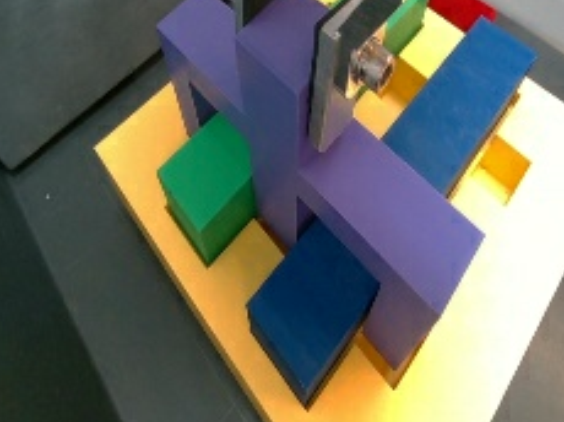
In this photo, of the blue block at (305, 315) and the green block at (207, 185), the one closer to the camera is the blue block.
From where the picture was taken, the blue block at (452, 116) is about 20.5 cm away.
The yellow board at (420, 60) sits 26.1 cm from the camera.
